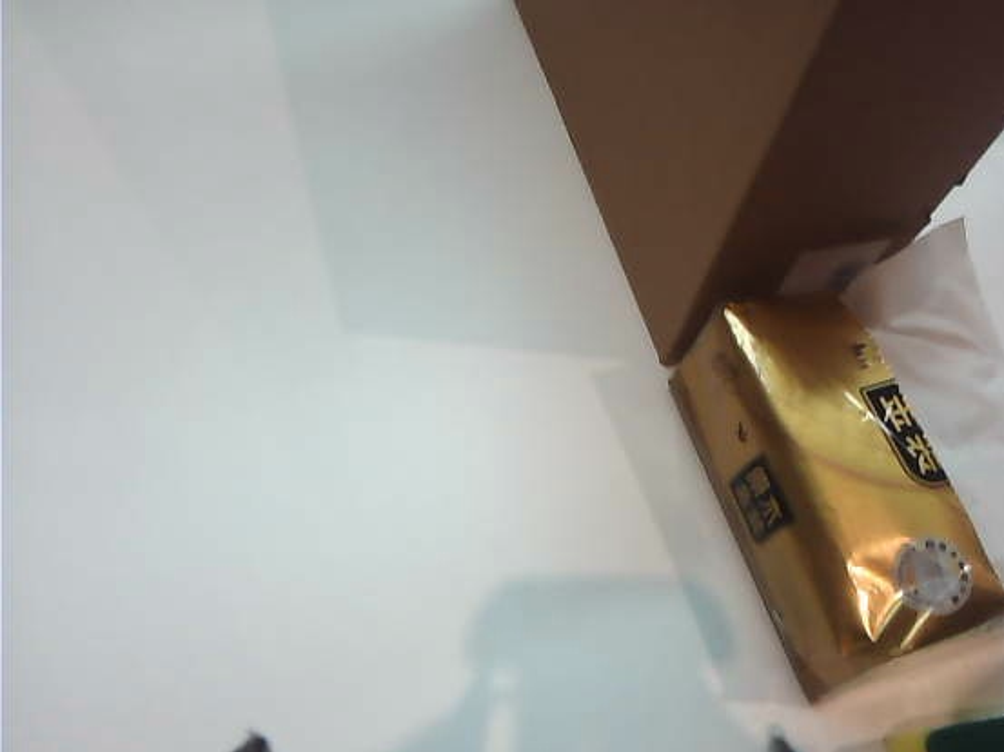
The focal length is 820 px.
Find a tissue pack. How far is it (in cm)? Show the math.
Pixel: (857, 536)
Opposite edges: (808, 299), (954, 635)
Apparent size = √((954 − 808)² + (635 − 299)²) = 366 px
Real size ≈ 12.5 cm
Depth = focal length × real size / apparent size = 820 × 12.5 / 366 = 28.0 cm
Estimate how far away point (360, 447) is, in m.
0.30
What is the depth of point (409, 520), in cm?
29.2
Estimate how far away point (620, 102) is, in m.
0.33
